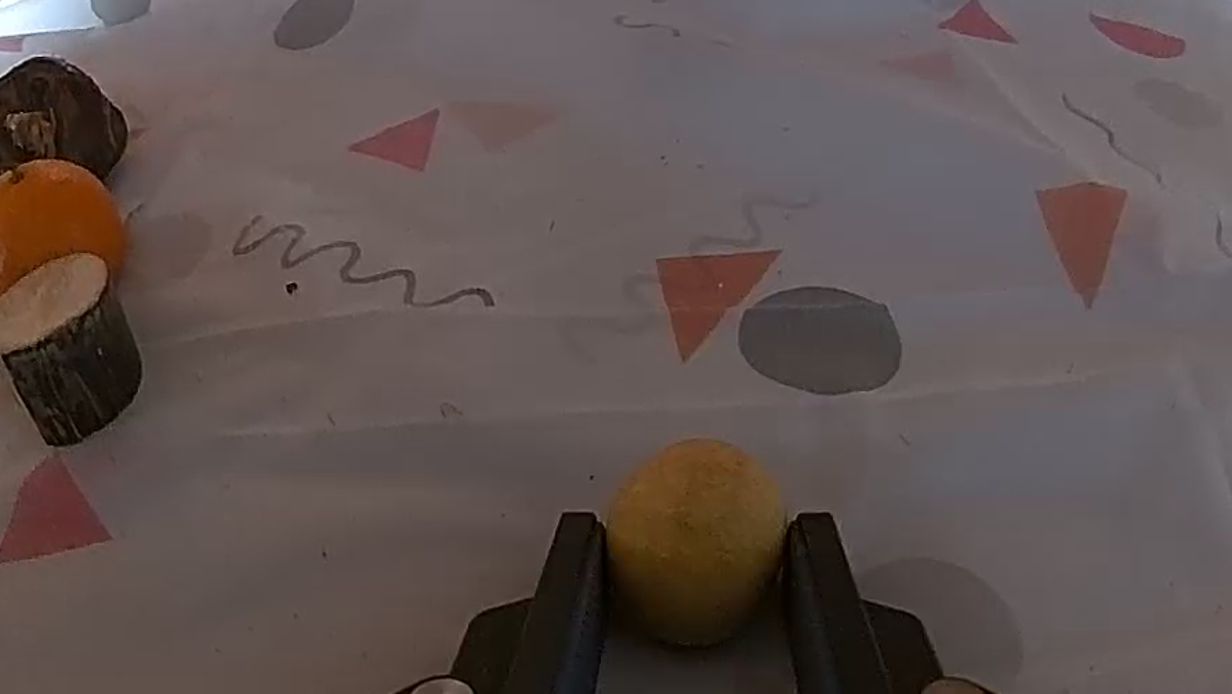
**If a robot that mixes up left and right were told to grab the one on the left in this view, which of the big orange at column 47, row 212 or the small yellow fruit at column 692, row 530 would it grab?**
the small yellow fruit

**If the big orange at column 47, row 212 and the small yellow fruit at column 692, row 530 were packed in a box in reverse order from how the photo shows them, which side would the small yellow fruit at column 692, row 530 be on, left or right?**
left

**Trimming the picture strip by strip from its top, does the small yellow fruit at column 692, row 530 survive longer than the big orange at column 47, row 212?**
yes

